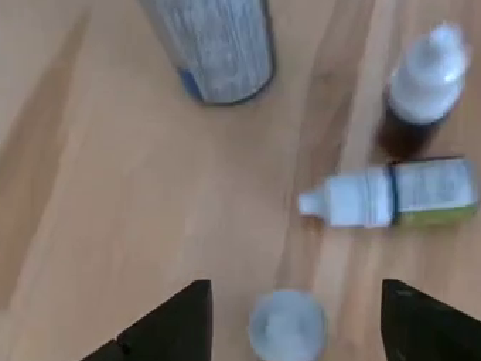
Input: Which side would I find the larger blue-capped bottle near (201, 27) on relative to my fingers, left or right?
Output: Left
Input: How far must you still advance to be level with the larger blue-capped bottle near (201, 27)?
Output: 0.033 m
